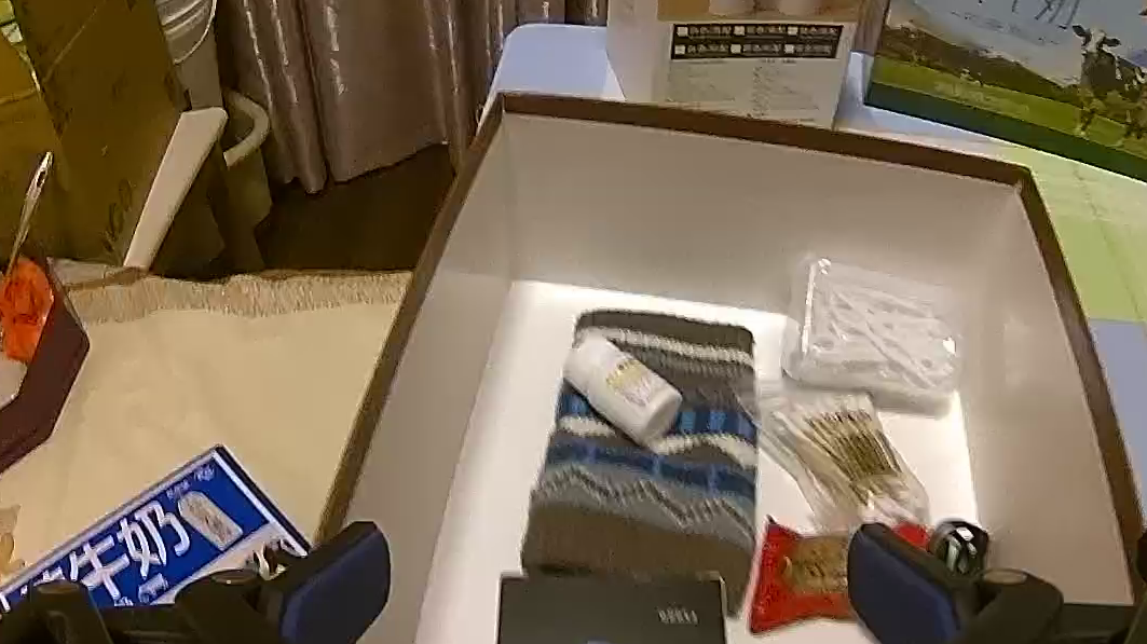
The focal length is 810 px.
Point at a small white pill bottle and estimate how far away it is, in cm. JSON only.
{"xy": [620, 387], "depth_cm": 33.0}
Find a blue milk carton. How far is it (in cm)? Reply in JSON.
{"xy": [151, 533], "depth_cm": 48.9}
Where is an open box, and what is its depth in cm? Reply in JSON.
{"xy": [1060, 295], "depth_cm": 28.5}
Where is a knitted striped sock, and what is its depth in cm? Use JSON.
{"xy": [647, 457], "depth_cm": 32.5}
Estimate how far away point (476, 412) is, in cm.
36.5
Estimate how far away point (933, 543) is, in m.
0.312
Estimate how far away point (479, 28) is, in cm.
145.5
